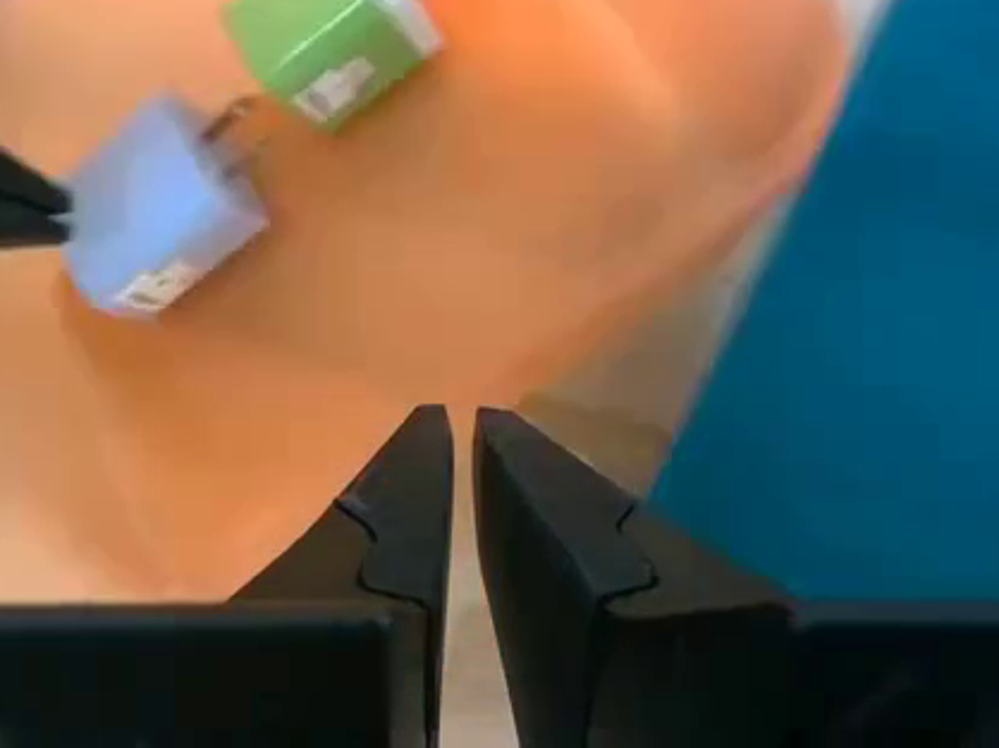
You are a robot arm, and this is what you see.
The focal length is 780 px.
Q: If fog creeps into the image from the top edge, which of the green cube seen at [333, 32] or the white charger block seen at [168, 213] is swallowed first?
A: the green cube
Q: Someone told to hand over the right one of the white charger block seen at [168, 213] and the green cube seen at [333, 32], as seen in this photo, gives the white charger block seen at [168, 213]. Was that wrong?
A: yes
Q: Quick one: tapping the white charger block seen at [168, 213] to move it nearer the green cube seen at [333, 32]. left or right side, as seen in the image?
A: left
